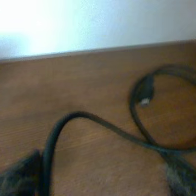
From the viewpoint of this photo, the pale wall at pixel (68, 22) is 9.1 inches away.
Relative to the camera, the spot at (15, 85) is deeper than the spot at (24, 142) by 1.5 inches.
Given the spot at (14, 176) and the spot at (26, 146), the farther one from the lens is the spot at (26, 146).
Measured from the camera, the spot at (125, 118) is 9.1 inches away.
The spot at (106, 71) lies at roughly 10.6 inches from the camera.
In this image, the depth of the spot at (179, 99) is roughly 10.3 inches.
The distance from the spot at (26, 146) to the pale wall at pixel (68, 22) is 6.3 inches.
